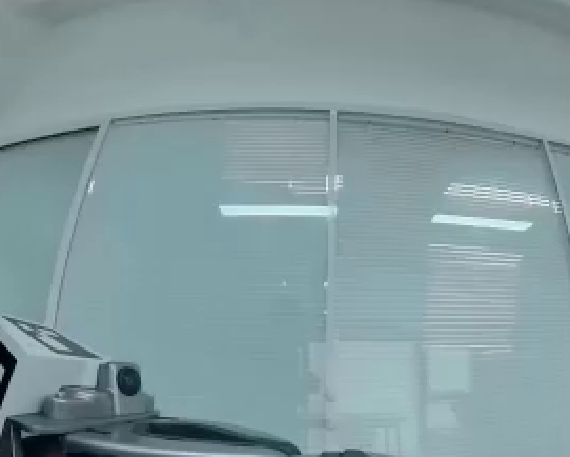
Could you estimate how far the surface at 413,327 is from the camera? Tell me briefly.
The camera sees the surface at 413,327 at a depth of 102.5 cm.
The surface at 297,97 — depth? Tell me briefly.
The distance between the lens and the surface at 297,97 is 149.2 cm.
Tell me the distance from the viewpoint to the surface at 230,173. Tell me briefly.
From the viewpoint of this photo, the surface at 230,173 is 134.9 cm away.
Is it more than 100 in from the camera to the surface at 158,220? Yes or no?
No
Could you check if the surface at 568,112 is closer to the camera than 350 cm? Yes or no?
Yes
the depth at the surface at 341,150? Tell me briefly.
The range from the camera to the surface at 341,150 is 136.9 cm.
